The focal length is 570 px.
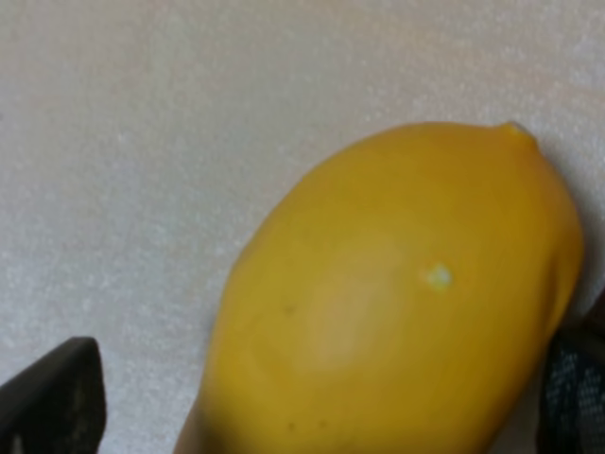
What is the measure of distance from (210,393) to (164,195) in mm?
58

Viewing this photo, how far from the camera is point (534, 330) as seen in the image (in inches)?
3.65

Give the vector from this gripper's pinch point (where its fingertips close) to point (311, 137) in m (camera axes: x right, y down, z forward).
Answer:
(-0.001, -0.051, 0.018)

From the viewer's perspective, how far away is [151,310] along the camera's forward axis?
159 mm

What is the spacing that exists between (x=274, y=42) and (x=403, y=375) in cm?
8.2

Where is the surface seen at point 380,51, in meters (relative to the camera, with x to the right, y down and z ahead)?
(0.017, -0.040, 0.131)

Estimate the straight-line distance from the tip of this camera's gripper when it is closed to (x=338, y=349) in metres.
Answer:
0.030

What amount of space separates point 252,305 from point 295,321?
1.0 cm

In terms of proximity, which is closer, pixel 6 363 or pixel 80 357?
pixel 80 357

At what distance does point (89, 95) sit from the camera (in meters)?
0.144

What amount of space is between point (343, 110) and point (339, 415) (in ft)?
0.236

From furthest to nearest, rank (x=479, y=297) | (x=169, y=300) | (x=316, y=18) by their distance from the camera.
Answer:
1. (x=169, y=300)
2. (x=316, y=18)
3. (x=479, y=297)

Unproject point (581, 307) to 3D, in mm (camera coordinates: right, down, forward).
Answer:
(65, 19, 137)

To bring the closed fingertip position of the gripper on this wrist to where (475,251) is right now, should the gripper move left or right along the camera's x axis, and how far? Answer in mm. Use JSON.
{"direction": "right", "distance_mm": 24}

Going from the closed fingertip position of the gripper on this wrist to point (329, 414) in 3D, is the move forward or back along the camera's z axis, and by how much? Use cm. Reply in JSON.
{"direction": "back", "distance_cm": 2.7}

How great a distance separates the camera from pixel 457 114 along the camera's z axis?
0.132 m

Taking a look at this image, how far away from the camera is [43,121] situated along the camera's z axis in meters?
0.148

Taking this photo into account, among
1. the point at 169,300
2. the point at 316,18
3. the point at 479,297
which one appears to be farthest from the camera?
the point at 169,300

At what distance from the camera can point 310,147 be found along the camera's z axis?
0.139 metres

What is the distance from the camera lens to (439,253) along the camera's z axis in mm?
89

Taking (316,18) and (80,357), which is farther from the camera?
(316,18)

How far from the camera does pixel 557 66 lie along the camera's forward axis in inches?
4.95

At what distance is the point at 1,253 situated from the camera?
0.530 feet

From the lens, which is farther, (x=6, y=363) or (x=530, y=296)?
(x=6, y=363)

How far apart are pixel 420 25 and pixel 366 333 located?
7.3 centimetres

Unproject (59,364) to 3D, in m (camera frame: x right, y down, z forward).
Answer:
(-0.042, 0.023, 0.099)

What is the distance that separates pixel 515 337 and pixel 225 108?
8.5 centimetres
